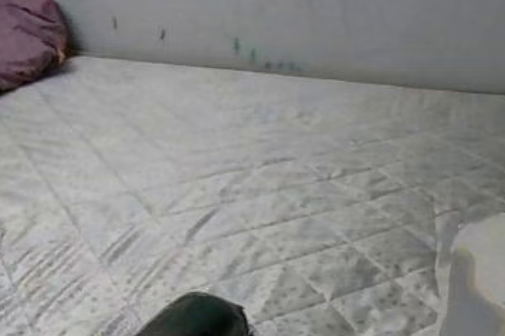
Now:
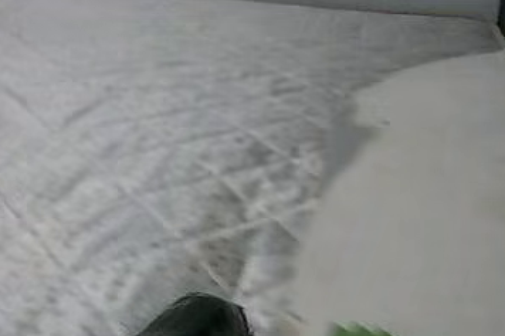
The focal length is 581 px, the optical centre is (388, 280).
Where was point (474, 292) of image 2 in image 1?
out of view
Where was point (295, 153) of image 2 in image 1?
[398, 272]
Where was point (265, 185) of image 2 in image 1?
[374, 311]
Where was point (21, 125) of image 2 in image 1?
[151, 238]
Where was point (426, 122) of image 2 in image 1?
out of view
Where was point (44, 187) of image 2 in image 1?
hidden
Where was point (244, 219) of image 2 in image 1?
out of view
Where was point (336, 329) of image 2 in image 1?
out of view
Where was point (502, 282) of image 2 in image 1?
out of view
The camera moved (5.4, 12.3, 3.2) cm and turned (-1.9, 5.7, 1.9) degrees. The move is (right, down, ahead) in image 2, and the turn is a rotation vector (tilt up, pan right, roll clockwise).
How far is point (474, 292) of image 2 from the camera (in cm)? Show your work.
Match in image 1: out of view, so can't triangulate
Depth by eye ~ 26.4 cm
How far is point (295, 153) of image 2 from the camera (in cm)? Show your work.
Match in image 1: (398, 272)
Lens distortion: small
With the camera's turn undone = (398, 272) rotated by (1.9, -5.7, -1.9) degrees = (339, 253)
Disparity in y = 253 - 153 = 100 px
Pixels from centre = 253 - 280 = -27 px
Depth = (focal length * move down - pixels from centre * move ahead) / disparity = (581 * 12.3 - (-27) * 3.2) / 100 = (7146.3 - (-86.4)) / 100 = 7232.7 / 100 = 72.3 cm
